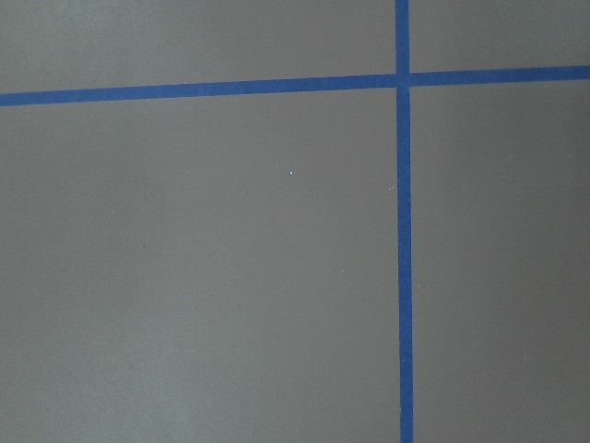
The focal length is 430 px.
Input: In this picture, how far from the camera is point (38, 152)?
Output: The depth is 351mm.
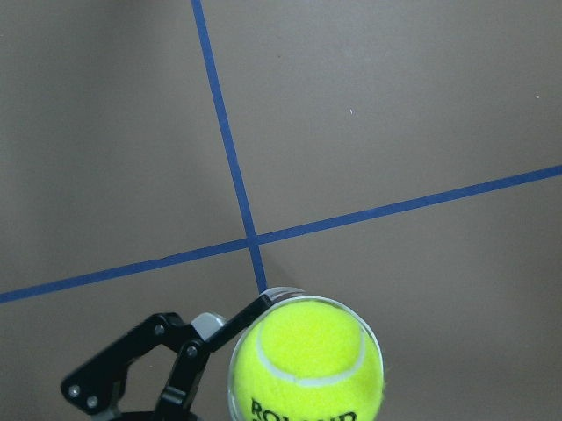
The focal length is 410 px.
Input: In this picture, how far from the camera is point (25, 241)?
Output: The depth is 425mm.
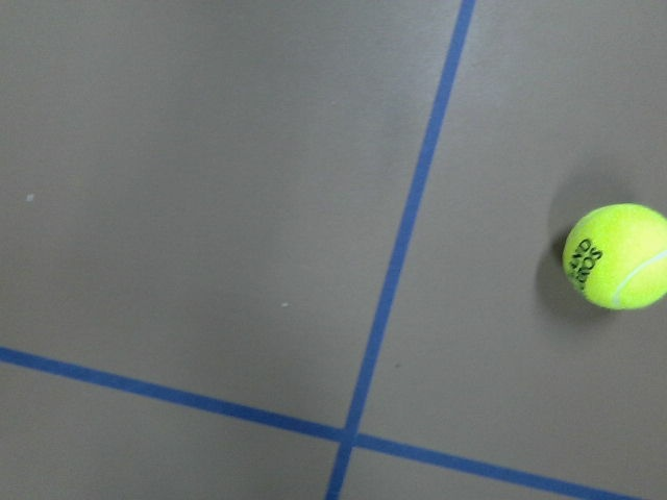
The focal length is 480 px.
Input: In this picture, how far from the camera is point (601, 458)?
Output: The depth is 353mm.
